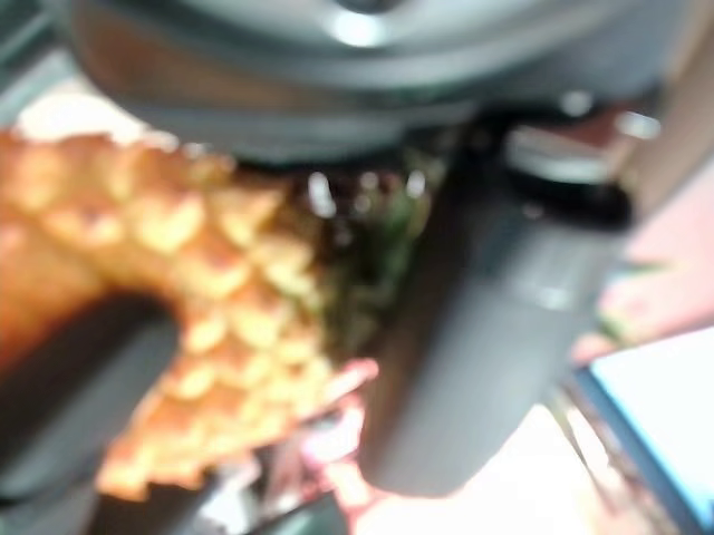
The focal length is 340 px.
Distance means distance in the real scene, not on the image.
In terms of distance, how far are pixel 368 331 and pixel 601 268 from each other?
0.077 m

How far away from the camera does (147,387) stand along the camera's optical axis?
8.9 centimetres

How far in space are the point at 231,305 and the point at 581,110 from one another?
96mm

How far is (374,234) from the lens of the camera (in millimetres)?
117

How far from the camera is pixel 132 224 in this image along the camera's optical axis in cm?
8.8

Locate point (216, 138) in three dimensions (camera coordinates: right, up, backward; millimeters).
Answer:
(-29, 26, -64)

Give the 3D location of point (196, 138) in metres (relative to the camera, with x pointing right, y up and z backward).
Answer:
(-0.034, 0.027, -0.065)

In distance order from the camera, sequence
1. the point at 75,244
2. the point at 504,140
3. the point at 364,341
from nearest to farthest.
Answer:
the point at 504,140 → the point at 75,244 → the point at 364,341

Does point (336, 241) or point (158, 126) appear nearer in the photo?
point (158, 126)

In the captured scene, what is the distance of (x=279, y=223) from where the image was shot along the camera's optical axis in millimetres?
102

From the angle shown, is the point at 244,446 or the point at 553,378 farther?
the point at 244,446

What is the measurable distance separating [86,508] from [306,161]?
113 mm

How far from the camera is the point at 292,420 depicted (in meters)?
0.126

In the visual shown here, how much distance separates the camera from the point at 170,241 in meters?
0.092

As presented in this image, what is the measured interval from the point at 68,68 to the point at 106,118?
36 millimetres

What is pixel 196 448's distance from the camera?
113mm

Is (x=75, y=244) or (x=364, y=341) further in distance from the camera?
(x=364, y=341)

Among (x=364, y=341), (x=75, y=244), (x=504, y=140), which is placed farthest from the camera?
(x=364, y=341)

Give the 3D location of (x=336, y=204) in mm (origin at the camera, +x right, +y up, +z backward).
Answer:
(-13, 26, -117)

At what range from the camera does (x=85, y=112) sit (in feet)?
0.809

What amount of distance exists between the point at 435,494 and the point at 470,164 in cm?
9.2

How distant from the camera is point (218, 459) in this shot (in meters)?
0.126

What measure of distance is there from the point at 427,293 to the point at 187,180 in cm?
7.2
